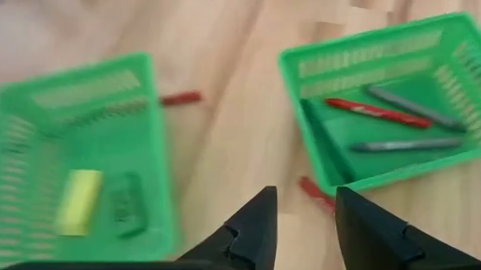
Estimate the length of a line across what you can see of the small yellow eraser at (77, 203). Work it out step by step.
Real size: about 5.0 cm
Endpoints: (69, 235), (87, 169)
Size in pixels = sqrt((87 - 69)^2 + (235 - 169)^2) = 68 px
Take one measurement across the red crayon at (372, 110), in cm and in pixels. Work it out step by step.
Real size: about 8.6 cm
Endpoints: (326, 99), (430, 125)
Size in pixels = sqrt((430 - 326)^2 + (125 - 99)^2) = 107 px
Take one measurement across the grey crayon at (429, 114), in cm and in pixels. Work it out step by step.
Real size: about 8.6 cm
Endpoints: (367, 88), (466, 130)
Size in pixels = sqrt((466 - 367)^2 + (130 - 88)^2) = 108 px
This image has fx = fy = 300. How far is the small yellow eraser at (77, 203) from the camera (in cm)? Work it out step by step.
Distance = focal length * real size / size in pixels = 300 * 5.0 / 68 = 22.1 cm
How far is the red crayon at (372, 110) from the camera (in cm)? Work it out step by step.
Distance = focal length * real size / size in pixels = 300 * 8.6 / 107 = 24.1 cm
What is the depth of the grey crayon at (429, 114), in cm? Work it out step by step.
Distance = focal length * real size / size in pixels = 300 * 8.6 / 108 = 23.9 cm
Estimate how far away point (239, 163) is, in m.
0.24
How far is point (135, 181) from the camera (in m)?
0.24
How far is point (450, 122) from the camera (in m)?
0.24
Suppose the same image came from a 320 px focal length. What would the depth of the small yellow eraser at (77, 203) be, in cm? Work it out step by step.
Distance = focal length * real size / size in pixels = 320 * 5.0 / 68 = 23.5 cm
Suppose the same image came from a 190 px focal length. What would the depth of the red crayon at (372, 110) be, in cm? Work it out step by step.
Distance = focal length * real size / size in pixels = 190 * 8.6 / 107 = 15.3 cm
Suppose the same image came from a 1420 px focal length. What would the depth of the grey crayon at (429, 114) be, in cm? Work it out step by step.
Distance = focal length * real size / size in pixels = 1420 * 8.6 / 108 = 113.1 cm
